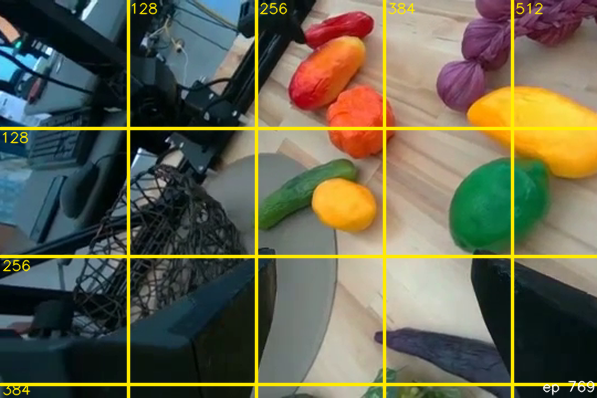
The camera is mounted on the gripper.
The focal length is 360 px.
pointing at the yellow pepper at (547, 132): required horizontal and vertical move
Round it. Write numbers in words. Fourteen centimetres to the right and one centimetre up.
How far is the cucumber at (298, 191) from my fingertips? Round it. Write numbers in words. Thirty-three centimetres.
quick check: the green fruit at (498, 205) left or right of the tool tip Right.
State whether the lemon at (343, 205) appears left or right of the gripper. Left.
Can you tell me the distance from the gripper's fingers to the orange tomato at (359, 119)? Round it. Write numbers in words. Twenty-nine centimetres.
